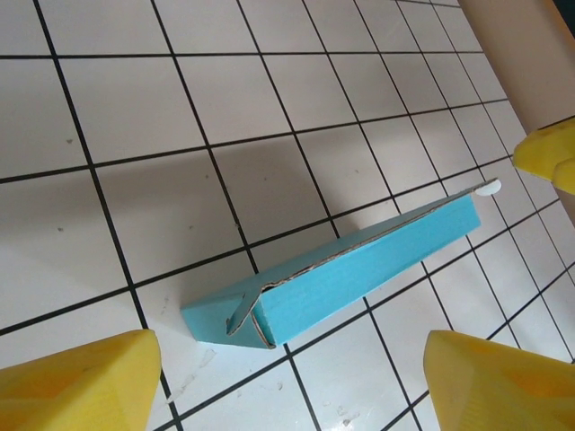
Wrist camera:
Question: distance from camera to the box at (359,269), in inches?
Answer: Around 7.8 in.

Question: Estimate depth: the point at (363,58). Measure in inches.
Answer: Somewhere near 18.9 in.

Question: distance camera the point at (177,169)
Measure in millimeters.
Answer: About 309 mm.

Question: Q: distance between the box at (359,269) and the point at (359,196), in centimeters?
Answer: It's about 21.2 cm.

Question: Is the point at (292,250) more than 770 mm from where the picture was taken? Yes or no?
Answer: no

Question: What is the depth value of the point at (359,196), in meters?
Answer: That's 0.399 m.

